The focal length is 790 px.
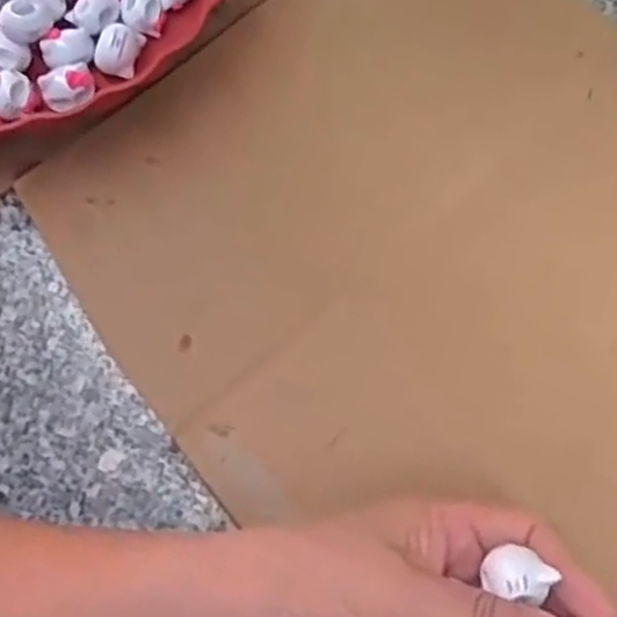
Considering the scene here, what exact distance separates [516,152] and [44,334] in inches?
9.57

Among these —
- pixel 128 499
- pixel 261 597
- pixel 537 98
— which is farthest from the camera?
pixel 537 98

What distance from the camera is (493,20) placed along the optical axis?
412mm

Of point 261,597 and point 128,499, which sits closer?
point 261,597

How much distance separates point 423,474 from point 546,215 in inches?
5.36

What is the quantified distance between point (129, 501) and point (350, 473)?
94 millimetres

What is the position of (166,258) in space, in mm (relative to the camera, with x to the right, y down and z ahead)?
(-67, -24, 367)

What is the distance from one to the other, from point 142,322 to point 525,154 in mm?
204

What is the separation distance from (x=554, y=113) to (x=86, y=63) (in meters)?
0.236

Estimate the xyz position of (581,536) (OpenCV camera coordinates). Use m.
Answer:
(0.108, 0.089, 0.343)

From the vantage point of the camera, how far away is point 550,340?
37.1cm

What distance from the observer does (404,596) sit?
0.267 metres

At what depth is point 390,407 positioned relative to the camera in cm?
35.8

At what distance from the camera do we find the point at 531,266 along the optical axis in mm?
382

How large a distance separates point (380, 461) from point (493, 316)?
0.085 meters

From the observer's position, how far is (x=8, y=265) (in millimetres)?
368

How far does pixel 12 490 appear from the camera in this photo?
1.120 ft

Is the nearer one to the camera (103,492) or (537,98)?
(103,492)

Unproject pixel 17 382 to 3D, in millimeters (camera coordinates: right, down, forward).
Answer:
(-130, 33, 353)

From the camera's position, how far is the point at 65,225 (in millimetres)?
370

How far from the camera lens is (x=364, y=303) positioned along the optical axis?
370mm

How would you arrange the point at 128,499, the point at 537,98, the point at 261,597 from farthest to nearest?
the point at 537,98, the point at 128,499, the point at 261,597

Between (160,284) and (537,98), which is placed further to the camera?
(537,98)
